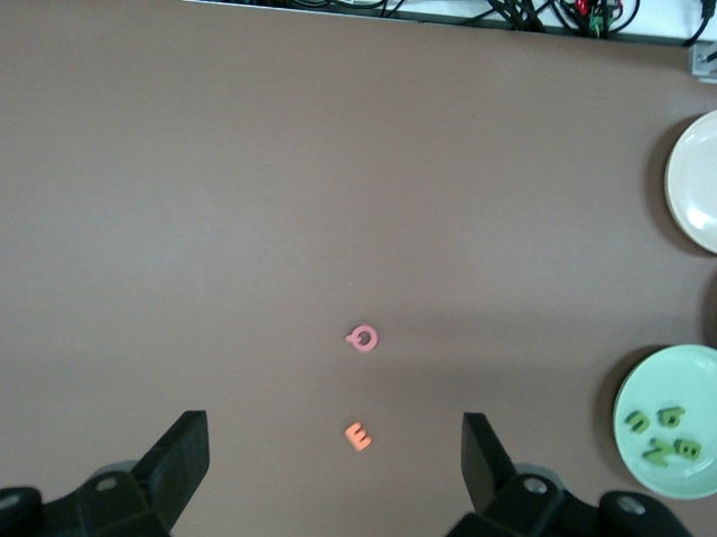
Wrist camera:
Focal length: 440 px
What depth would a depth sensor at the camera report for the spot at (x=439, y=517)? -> 56.3 cm
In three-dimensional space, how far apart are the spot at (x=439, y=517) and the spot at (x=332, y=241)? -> 38.7 cm
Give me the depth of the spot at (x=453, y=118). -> 57.3 cm
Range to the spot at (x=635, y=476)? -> 55.3 cm
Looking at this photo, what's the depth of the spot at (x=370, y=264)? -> 56.1 cm
